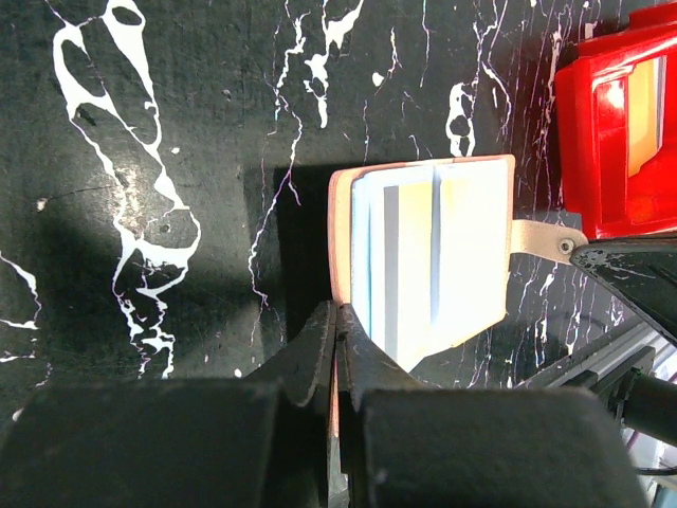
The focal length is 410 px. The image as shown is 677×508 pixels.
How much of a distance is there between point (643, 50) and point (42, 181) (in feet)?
0.937

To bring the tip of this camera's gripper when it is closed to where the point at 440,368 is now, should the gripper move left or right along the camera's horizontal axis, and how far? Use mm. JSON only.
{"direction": "right", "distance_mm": 61}

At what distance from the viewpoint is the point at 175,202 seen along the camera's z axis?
0.131 meters

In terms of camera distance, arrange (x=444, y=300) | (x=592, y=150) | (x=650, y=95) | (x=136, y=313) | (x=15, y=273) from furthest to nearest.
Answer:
(x=650, y=95) > (x=592, y=150) > (x=444, y=300) > (x=136, y=313) > (x=15, y=273)

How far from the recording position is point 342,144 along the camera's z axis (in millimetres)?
169

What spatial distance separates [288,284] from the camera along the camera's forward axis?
0.164 metres

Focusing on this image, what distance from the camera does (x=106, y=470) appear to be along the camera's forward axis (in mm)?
30

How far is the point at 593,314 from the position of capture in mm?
389

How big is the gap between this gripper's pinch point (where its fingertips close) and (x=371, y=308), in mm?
18

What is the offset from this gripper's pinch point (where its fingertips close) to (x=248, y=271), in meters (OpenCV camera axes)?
(-0.032, -0.014, 0.003)

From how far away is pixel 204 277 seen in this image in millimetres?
142

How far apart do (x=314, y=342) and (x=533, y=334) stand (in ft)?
0.867

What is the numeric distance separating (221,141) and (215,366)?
80mm

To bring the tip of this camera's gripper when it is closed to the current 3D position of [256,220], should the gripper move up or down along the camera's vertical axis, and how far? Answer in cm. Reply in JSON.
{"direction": "up", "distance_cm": 3.3}

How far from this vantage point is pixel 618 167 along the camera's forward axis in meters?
0.255

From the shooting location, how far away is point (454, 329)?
0.213 meters

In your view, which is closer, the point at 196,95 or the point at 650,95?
the point at 196,95

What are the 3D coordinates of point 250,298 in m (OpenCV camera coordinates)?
(-0.034, 0.015, 0.154)

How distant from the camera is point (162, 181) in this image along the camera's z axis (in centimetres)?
12.8

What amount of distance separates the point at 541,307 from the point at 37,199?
1.033 ft

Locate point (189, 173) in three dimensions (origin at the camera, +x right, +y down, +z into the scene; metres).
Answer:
(-0.048, -0.027, 0.133)

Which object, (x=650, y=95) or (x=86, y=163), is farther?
(x=650, y=95)

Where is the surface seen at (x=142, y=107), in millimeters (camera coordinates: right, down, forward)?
(-58, -44, 121)

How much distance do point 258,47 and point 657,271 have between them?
8.49 inches

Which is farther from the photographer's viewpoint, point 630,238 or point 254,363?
point 630,238

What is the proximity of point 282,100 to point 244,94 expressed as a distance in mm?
15

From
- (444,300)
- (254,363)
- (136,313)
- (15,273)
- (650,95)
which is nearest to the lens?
(15,273)
